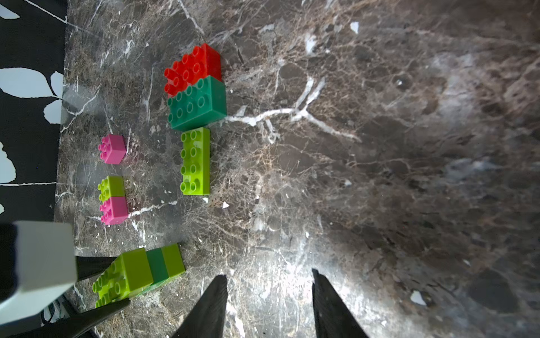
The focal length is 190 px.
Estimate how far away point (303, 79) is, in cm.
14.5
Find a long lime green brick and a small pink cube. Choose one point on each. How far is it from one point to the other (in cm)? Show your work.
Long lime green brick: at (126, 278), depth ≈ 15.7 cm
Small pink cube: at (111, 147), depth ≈ 28.5 cm
Offset across the image ≈ 16.8 cm
Depth offset = 28.5 - 15.7 = 12.8 cm
Distance = √(offset across the image² + depth offset²) = √(16.8² + 12.8²) = 21.1 cm
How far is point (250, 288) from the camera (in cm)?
16.3
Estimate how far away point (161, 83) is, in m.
0.253
